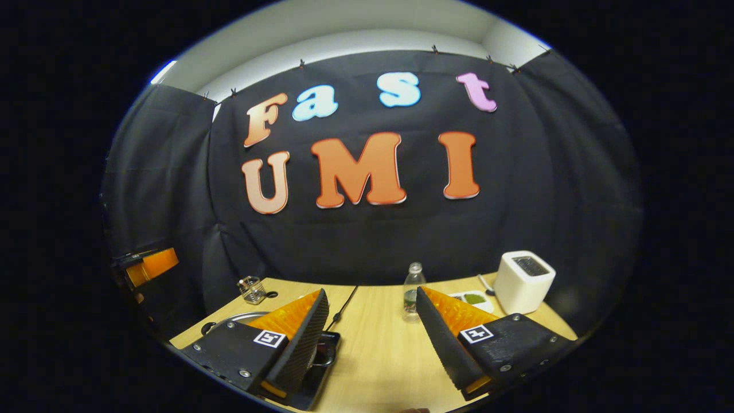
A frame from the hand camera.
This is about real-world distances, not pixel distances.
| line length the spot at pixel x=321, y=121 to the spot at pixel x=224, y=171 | 25.6 inches |
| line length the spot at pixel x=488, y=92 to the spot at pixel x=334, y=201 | 38.9 inches |
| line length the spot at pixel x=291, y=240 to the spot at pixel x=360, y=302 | 17.3 inches |
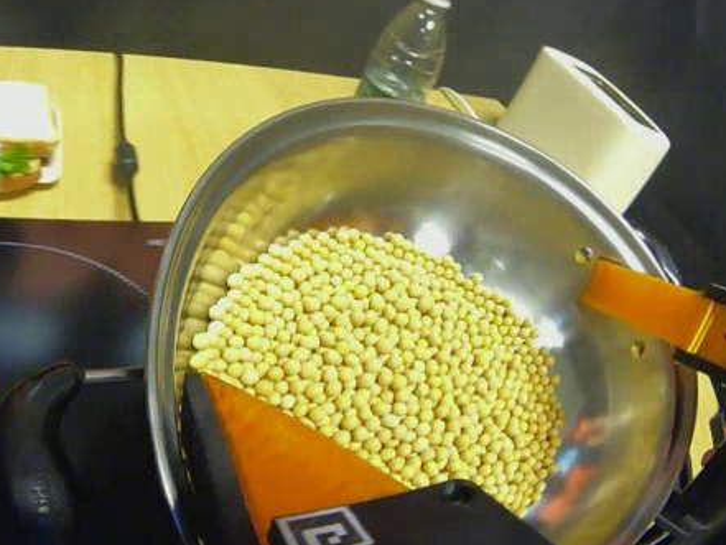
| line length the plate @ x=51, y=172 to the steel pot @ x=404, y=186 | 10.0 inches |
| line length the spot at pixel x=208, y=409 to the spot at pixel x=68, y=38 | 23.3 inches |
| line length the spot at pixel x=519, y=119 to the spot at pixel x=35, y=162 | 24.8 inches |
